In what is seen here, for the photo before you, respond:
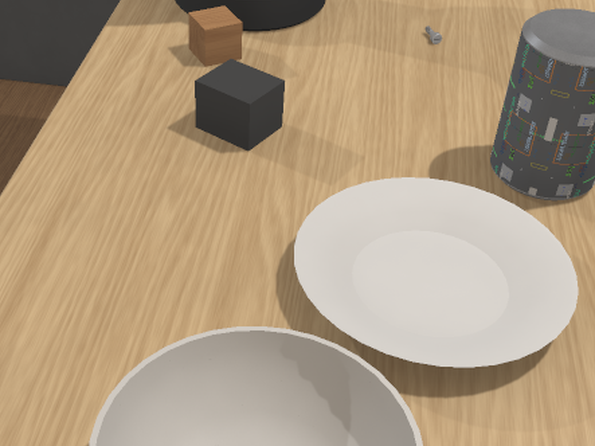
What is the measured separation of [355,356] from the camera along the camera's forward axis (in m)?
0.435

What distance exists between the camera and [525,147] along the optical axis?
60.2cm

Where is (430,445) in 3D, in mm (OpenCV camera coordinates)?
(67, 112, 455)

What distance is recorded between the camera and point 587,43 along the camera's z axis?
0.567 meters

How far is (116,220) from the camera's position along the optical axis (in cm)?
57.6

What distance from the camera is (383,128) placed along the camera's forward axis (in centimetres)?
68.0

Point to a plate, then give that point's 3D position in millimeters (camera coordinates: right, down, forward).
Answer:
(435,272), at (84, 30, 551)

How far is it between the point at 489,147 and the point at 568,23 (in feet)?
0.376

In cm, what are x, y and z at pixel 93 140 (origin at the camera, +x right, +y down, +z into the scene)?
(-14.7, -5.9, 64.4)

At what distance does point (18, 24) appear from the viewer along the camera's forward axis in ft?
6.090

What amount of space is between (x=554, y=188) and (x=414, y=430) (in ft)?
0.876

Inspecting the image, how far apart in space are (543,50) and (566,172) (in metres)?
0.088

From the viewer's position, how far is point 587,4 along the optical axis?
34.27 inches

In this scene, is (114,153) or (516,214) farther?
(114,153)

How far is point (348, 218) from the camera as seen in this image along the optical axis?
1.878 feet

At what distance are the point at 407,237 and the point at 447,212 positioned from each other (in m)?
0.033

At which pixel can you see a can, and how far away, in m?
(563, 102), 0.571 m
